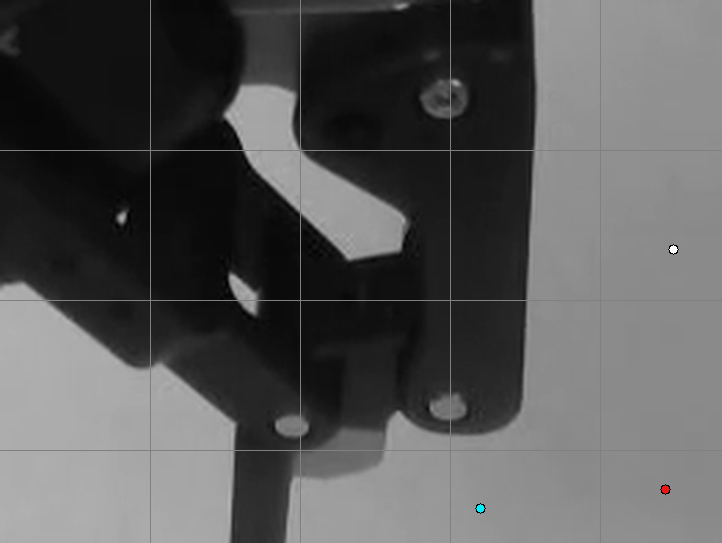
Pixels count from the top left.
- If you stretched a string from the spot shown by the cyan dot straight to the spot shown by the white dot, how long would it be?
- ~5 inches.
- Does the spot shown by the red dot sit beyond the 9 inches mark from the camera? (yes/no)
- Yes.
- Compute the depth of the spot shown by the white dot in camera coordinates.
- ~23 inches.
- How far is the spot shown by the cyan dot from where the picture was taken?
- ~20 inches.
